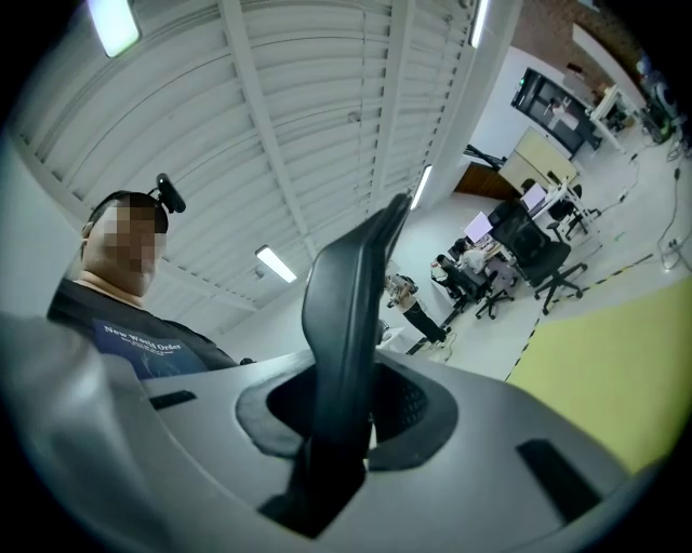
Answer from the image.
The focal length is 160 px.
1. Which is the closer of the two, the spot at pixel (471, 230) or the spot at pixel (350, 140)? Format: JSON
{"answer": "spot at pixel (350, 140)"}
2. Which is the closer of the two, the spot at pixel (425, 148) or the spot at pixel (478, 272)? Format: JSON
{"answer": "spot at pixel (478, 272)"}
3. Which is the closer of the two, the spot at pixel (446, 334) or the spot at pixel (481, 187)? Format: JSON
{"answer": "spot at pixel (446, 334)"}
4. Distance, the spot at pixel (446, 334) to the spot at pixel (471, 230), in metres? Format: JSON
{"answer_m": 2.04}
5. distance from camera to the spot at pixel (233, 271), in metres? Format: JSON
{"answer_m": 2.32}
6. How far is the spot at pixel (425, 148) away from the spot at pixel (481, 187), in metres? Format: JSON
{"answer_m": 3.87}
